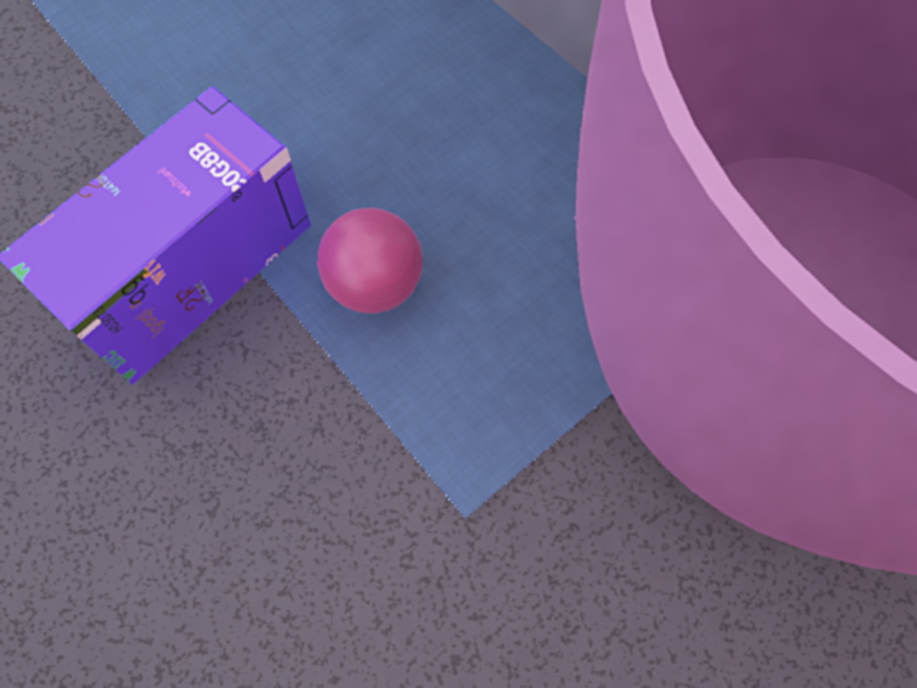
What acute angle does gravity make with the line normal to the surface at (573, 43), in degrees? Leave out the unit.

90

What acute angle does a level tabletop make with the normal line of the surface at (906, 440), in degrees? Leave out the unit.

0

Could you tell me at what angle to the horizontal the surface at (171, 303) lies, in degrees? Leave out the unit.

90

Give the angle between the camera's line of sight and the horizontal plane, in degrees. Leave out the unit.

69

